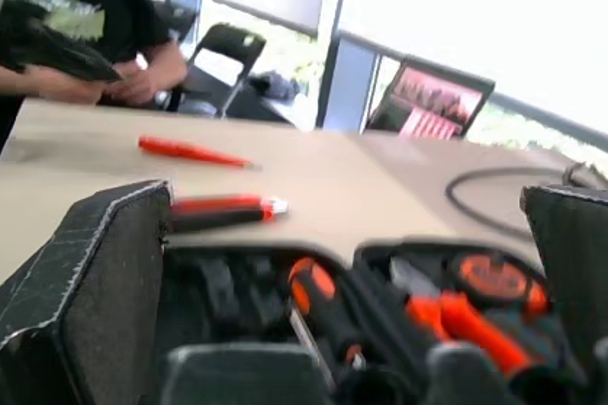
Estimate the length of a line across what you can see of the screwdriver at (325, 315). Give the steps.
Real size: about 2.2 cm
Endpoints: (308, 325), (343, 307)
Size in the image = sqrt((343 - 308)^2 + (325 - 307)^2) = 39 px
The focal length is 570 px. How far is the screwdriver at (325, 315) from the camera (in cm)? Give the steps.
Distance from the camera = focal length * real size / size in the image = 570 * 2.2 / 39 = 32.2 cm
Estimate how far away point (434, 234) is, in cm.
52.1
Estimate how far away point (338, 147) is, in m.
0.71
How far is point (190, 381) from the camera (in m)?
0.05
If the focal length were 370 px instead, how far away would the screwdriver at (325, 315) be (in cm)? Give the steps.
Distance from the camera = focal length * real size / size in the image = 370 * 2.2 / 39 = 20.9 cm
